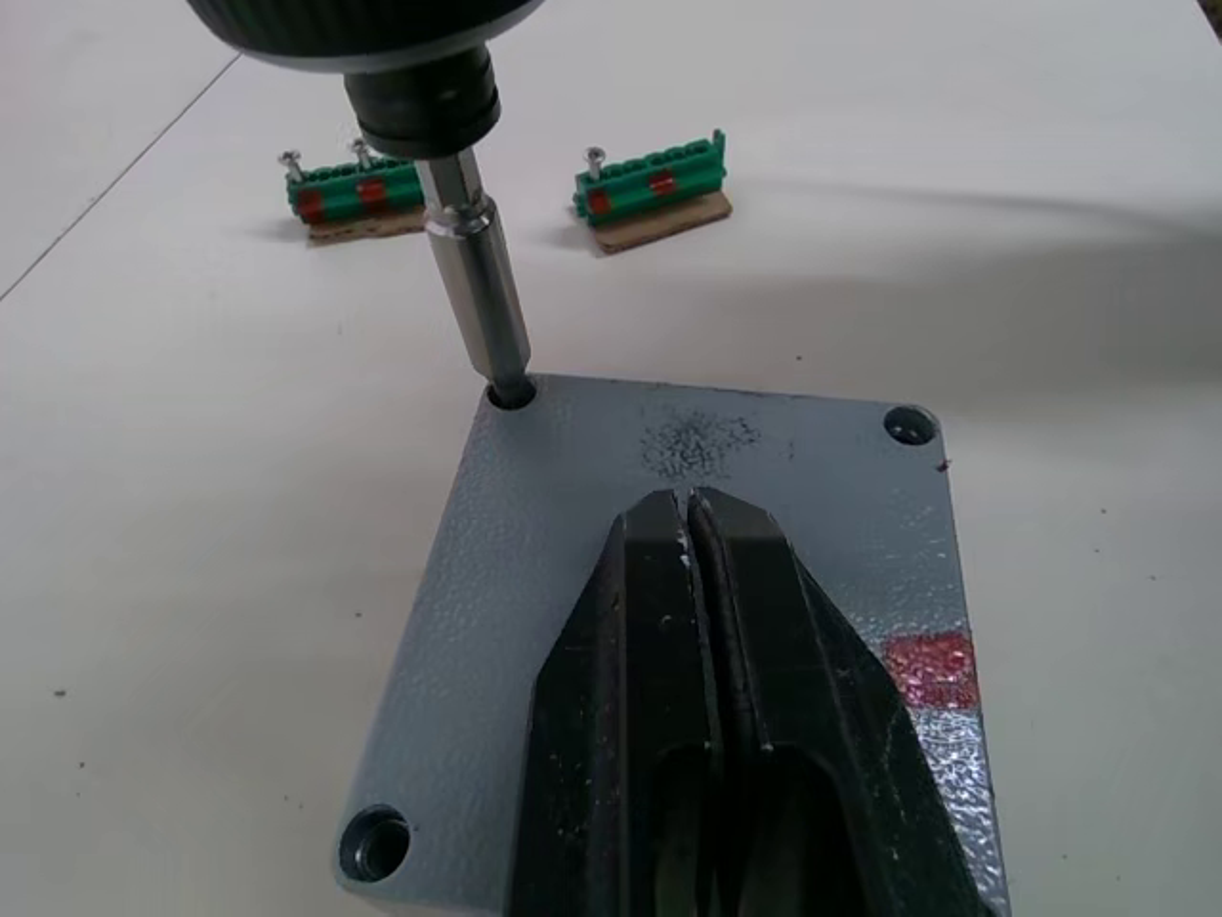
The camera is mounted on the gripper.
If the thin metal screw @ (291, 157) were slid straight up to the top edge of the photo, would it still be in the right half? Answer: no
In the image, which direction should the small green connector block @ (659, 180) be nudged to increase its distance from the thin metal screw @ (291, 157), left or right? Answer: right
